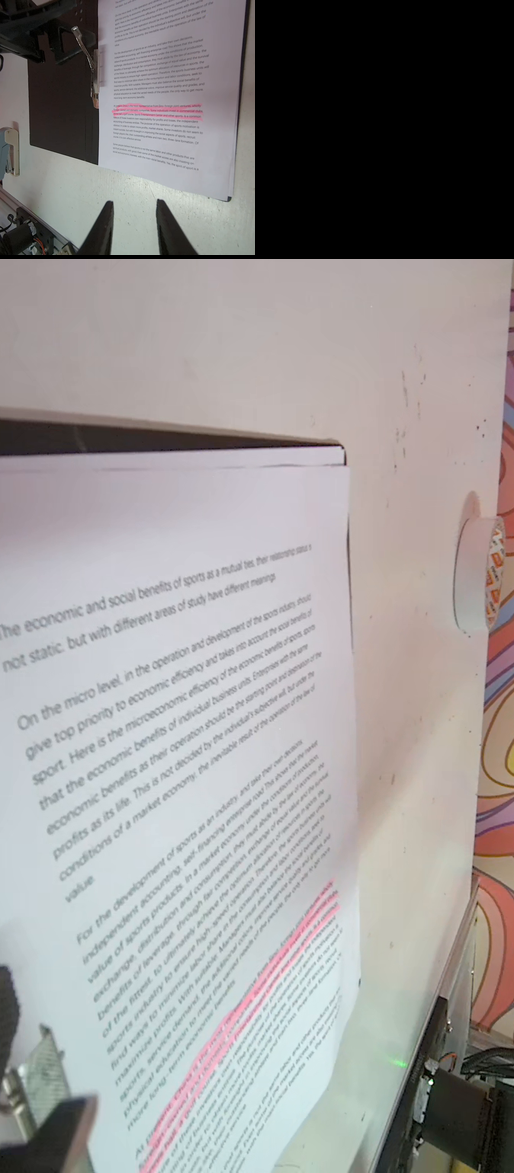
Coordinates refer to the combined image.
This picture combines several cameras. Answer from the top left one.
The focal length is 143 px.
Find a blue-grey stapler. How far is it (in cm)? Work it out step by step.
Location: (2, 152)
Opposite edges: (4, 127), (4, 174)
Size in pixels = 174 - 127 = 47 px
Physical size ≈ 13.7 cm
Depth = focal length · physical size / size in pixels = 143 · 13.7 / 47 = 41.7 cm
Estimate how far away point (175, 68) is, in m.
0.200
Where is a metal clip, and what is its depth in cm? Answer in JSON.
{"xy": [94, 66], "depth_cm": 27.2}
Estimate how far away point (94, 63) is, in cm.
27.2
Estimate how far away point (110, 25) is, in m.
0.249
